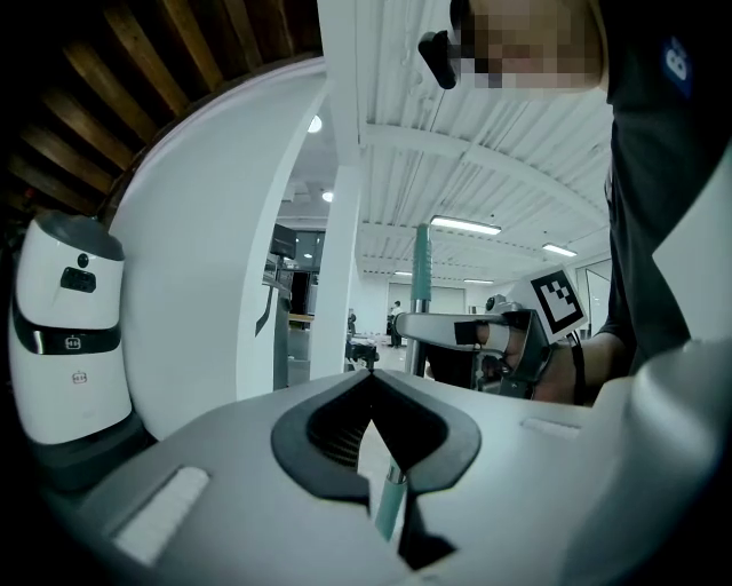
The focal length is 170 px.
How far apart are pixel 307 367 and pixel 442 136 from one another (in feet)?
10.978

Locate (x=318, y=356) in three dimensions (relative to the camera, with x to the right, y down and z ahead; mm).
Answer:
(-382, 544, 1222)

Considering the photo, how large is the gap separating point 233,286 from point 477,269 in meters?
5.444

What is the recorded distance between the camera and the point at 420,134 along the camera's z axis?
126.4 centimetres

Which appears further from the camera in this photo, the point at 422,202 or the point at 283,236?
the point at 422,202

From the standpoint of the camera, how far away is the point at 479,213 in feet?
7.904

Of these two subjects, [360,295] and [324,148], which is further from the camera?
[360,295]

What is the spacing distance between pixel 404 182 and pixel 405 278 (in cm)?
382.7

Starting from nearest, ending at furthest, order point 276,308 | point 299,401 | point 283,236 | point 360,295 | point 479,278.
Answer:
point 299,401 < point 276,308 < point 283,236 < point 479,278 < point 360,295

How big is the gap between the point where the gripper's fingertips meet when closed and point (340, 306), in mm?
1206

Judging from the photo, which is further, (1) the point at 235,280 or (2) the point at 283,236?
(2) the point at 283,236

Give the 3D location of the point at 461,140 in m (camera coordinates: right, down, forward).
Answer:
(0.909, -1.423, 1.269)

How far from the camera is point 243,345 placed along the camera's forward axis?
45.3cm

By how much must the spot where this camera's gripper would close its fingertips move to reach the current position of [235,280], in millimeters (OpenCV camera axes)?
(-424, -66, 347)

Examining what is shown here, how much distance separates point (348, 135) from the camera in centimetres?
118.5

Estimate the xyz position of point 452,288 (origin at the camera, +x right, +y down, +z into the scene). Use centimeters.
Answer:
(278.5, 13.5, 541.6)

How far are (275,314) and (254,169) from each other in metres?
0.831

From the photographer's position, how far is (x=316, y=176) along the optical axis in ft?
15.796

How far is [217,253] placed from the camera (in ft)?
1.538

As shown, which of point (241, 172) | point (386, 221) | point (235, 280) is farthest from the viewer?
point (386, 221)

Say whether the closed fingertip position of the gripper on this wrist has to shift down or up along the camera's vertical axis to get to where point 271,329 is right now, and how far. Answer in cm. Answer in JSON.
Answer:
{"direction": "down", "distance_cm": 22.4}

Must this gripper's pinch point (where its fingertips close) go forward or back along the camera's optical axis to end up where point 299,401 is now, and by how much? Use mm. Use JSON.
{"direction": "back", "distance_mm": 38}

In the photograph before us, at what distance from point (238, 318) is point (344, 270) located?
94.5 cm

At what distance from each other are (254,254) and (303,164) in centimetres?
526.1

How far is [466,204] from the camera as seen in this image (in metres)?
2.260

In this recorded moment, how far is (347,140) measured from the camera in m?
1.232

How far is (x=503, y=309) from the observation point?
0.138 m
